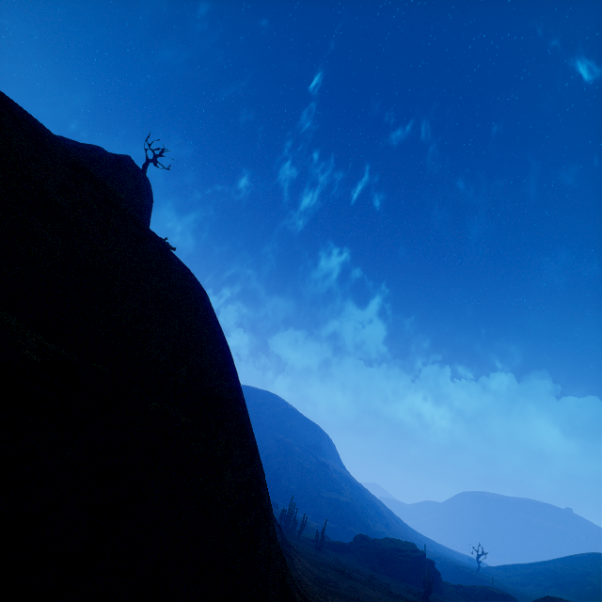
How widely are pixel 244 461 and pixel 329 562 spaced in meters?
37.8

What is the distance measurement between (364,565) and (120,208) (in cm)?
5820

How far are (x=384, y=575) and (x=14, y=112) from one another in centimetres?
6225

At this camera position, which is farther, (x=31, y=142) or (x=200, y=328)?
(x=200, y=328)

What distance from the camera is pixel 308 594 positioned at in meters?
15.0

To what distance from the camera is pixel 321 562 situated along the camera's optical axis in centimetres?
3391

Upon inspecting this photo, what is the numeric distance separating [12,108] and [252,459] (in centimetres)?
1401

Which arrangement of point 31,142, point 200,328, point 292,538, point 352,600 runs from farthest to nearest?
point 292,538 → point 352,600 → point 200,328 → point 31,142

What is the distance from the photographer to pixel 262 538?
9.34 meters

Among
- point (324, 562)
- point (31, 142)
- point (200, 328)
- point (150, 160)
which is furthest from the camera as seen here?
point (324, 562)

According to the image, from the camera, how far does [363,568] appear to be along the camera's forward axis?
42906mm

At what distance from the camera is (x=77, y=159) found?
1160 centimetres

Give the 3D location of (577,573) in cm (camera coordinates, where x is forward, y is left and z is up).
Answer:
(7125, -6535, -6446)

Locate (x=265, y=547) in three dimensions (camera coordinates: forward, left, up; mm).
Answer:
(9273, 1087, -7607)

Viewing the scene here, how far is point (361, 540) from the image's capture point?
54.8 meters

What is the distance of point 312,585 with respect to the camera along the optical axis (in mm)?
19578

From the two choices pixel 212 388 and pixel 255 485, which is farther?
pixel 212 388

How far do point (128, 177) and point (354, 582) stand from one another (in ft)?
132

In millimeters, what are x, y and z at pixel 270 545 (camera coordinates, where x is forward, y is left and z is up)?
(9773, 993, -7926)

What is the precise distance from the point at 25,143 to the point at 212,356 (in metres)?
9.49

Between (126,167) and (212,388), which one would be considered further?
(126,167)

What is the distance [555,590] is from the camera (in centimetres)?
6712

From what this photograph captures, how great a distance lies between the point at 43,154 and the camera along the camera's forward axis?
988 cm
